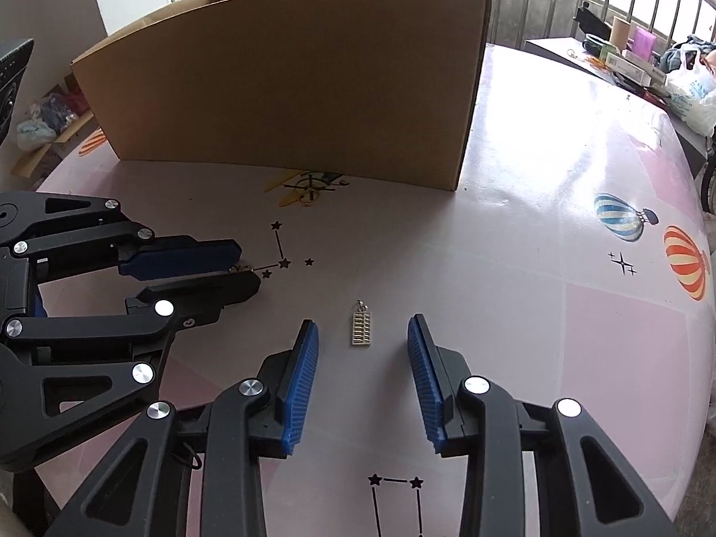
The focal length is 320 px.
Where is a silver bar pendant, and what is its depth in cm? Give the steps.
Location: (363, 328)
Edges: (360, 300), (360, 346)
Span in pixels = 346 - 300 = 46 px
Real span ~ 2.0 cm
Depth = focal length * real span / span in pixels = 320 * 2.0 / 46 = 13.9 cm
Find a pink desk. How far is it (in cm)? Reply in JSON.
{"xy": [544, 271], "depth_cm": 14.1}
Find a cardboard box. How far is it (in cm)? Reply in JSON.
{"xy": [287, 91], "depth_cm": 14.4}
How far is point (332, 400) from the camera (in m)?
0.114
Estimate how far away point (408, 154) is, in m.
0.162
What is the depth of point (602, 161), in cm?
19.1
